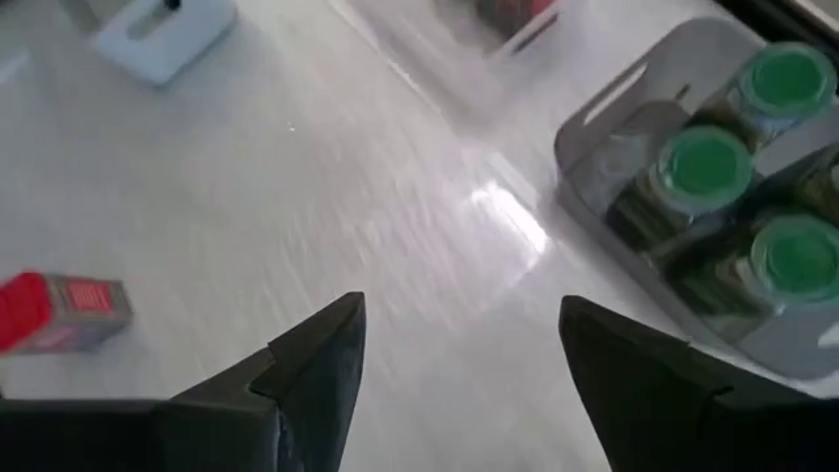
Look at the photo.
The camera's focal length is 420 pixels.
Input: Is it the grey jar tray seen at x=648, y=102 or the small green-labelled container seen at x=770, y=273 that is farther from the gripper's fingertips?
[1] the grey jar tray
[2] the small green-labelled container
Output: 1
Input: Seen in this image, does the green-lidded jar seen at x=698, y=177 lie left or right of the gripper?
[1] right
[2] left
Output: 1
Input: does moving the grey jar tray seen at x=648, y=102 to the green-lidded jar mean bringing it closer to the camera or farther from the camera?
[1] closer
[2] farther
Output: 1
